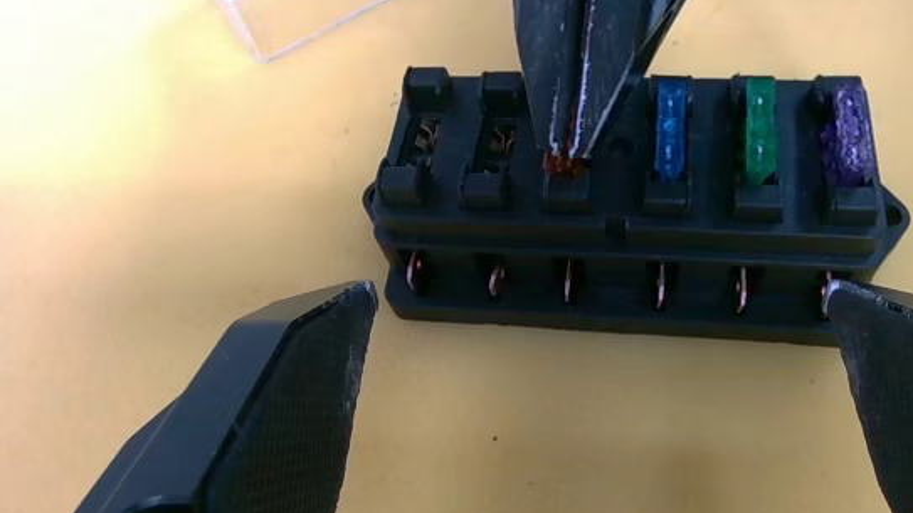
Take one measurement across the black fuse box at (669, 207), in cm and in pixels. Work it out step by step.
Actual size ≈ 11.3 cm
Opposite edges: (365, 201), (906, 212)
Apparent size = √((906 − 365)² + (212 − 201)²) = 541 px
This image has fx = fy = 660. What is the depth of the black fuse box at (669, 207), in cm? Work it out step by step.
Distance = focal length × actual size ÷ apparent size = 660 × 11.3 ÷ 541 = 13.8 cm
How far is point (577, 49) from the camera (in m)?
0.107
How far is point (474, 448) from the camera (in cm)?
13.2
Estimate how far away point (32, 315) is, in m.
0.157
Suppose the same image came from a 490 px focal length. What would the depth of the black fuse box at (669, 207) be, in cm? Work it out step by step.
Distance = focal length × actual size ÷ apparent size = 490 × 11.3 ÷ 541 = 10.2 cm
